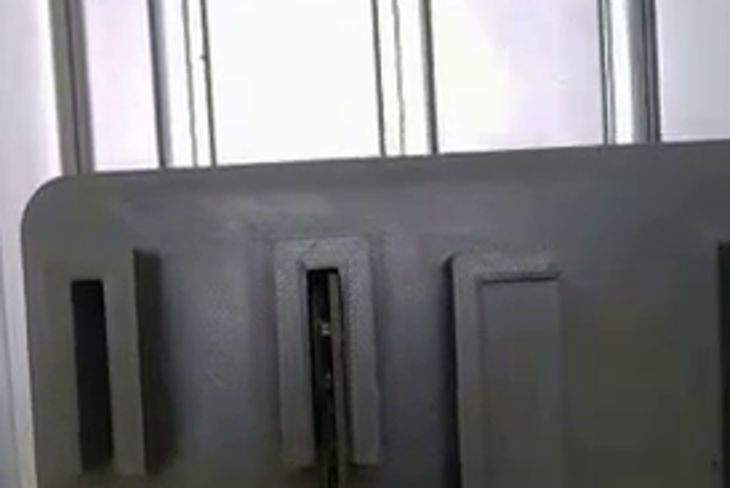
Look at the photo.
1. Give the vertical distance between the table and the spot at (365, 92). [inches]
About 0.0 inches
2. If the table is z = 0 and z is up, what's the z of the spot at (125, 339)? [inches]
About 1.2 inches
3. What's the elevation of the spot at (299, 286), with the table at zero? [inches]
About 1.2 inches
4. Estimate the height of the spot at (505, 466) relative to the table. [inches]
About 0.6 inches
